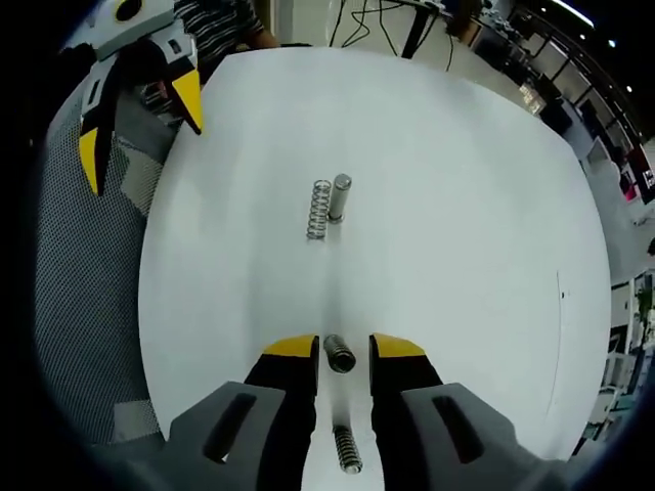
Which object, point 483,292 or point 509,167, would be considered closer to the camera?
point 483,292

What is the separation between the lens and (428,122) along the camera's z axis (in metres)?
0.253

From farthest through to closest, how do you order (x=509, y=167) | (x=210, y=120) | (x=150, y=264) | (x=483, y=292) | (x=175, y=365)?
(x=509, y=167), (x=210, y=120), (x=483, y=292), (x=150, y=264), (x=175, y=365)

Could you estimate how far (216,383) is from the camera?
0.452 feet

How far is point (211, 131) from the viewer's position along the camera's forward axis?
0.213 m

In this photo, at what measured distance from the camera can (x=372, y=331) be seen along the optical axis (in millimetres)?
168

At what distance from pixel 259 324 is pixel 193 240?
0.100m

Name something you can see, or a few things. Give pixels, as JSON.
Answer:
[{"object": "metal pin", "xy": [340, 354]}]

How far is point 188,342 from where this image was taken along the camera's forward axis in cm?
14.5

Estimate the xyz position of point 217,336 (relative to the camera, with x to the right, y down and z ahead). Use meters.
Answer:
(-0.101, 0.081, 0.152)

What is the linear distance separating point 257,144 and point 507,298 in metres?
0.337

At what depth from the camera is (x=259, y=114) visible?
0.226 m

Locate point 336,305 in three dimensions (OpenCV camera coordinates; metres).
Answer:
(0.000, 0.052, 0.172)

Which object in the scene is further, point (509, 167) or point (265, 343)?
point (509, 167)

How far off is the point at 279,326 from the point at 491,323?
217 mm

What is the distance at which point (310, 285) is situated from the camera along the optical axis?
0.571 ft

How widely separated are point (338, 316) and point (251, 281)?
78 millimetres

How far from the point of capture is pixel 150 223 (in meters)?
0.173
